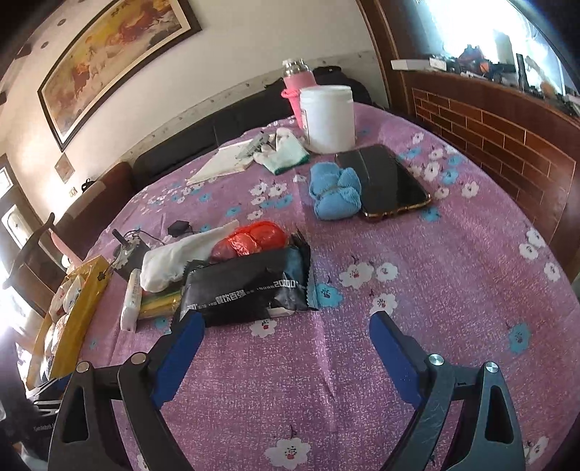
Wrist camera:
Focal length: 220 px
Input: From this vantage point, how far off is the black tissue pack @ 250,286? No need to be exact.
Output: It's 0.15 metres away.
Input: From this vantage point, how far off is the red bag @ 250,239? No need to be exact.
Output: It's 0.19 metres away.
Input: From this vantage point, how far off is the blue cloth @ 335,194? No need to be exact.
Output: It's 0.20 metres away.
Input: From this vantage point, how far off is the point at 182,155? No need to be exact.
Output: It's 1.38 metres away.
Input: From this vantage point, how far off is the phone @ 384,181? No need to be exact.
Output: It's 0.22 metres away.
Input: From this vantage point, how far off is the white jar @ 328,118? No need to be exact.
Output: It's 0.28 metres away.
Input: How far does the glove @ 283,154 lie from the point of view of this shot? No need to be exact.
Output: Depth: 0.33 metres.
